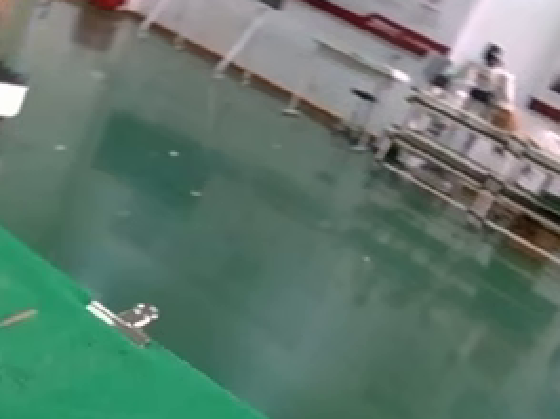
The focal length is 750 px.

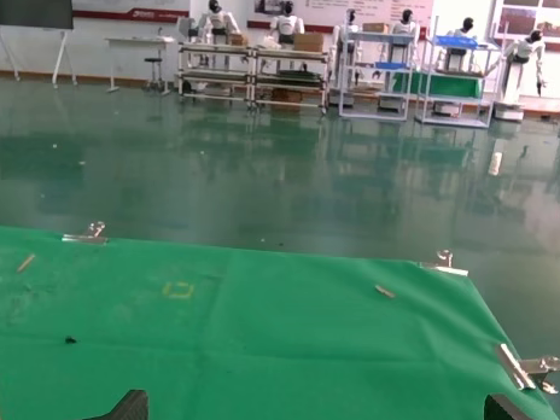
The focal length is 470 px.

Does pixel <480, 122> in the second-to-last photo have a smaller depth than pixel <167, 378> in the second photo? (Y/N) N
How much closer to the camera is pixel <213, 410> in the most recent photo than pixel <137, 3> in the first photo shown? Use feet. 22.5
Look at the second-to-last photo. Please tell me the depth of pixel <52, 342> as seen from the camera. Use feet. 2.1
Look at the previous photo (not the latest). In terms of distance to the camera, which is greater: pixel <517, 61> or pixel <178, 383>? pixel <517, 61>
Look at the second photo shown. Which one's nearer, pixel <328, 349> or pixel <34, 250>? pixel <328, 349>
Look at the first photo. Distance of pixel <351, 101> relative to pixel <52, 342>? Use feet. 20.6
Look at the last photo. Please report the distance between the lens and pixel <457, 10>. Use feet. 16.7
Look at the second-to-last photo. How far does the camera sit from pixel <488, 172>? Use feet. 19.4
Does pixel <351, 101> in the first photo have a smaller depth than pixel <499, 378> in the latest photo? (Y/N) N
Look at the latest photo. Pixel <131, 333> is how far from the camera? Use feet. 1.8
